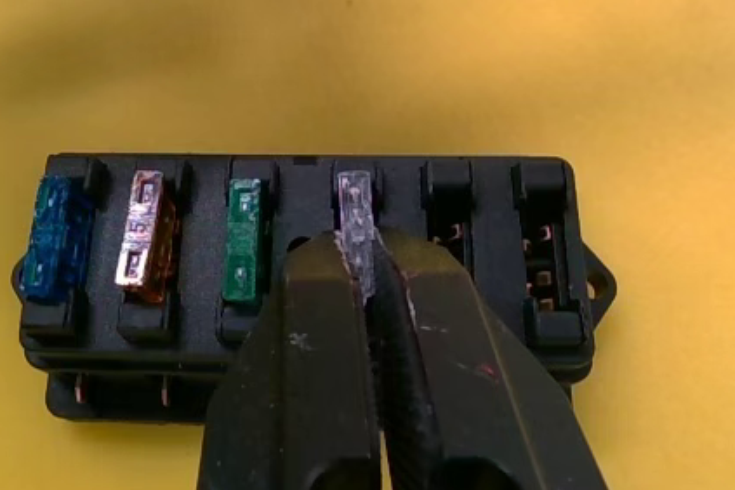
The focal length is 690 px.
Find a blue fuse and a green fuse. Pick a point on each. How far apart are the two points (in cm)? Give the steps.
Blue fuse: pixel (56, 263), depth ≈ 11.6 cm
Green fuse: pixel (245, 256), depth ≈ 11.6 cm
Gap in the image plane ≈ 3.2 cm
Depth gap = 11.6 - 11.6 = 0.0 cm
Distance = √(gap in the image plane² + depth gap²) = √(3.2² + 0.0²) = 3.2 cm
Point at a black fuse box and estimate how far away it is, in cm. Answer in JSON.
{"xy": [120, 358], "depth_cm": 11.6}
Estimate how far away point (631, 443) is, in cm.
12.6
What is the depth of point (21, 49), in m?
0.16
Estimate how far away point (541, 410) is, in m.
0.06
